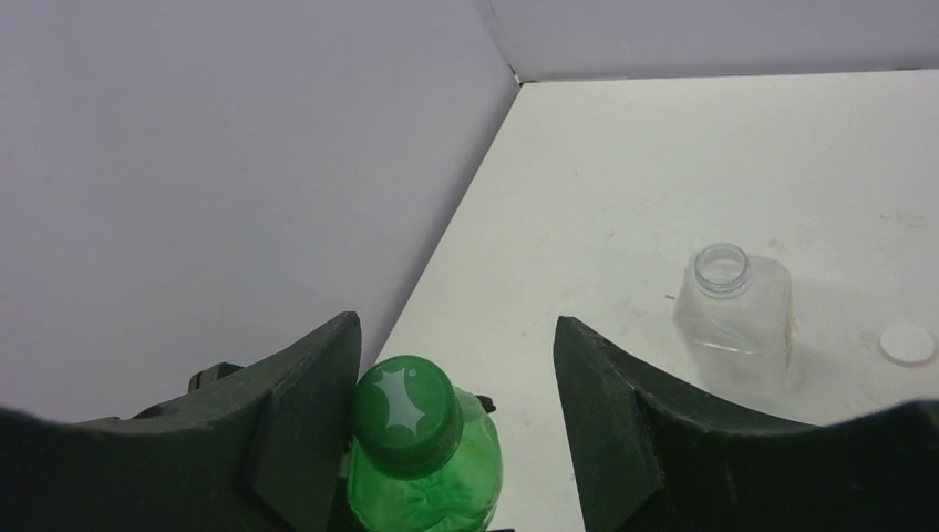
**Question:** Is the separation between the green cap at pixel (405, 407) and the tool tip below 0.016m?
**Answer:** no

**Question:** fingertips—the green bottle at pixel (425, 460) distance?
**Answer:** 1.6in

